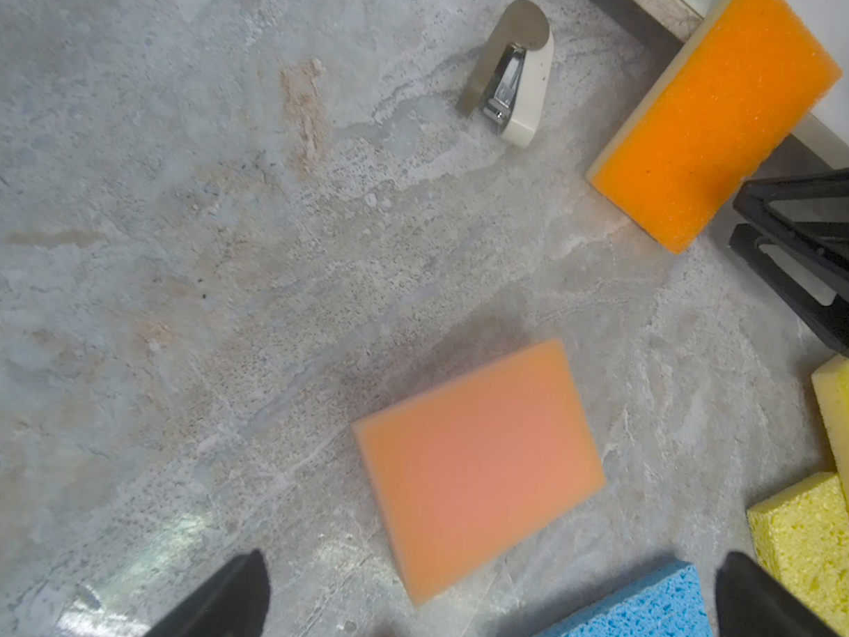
Taking error as where the robot ended minus where it should be, in image x increasing rightward: if it should be at the peach sponge at (477, 467) but ended at the orange sponge at (712, 106), is the error negative or positive?
A) positive
B) negative

A

In standard image coordinates, where y grows downward, which of the orange sponge at (712, 106) or the peach sponge at (477, 467) has the larger y value?
A) the orange sponge
B) the peach sponge

B

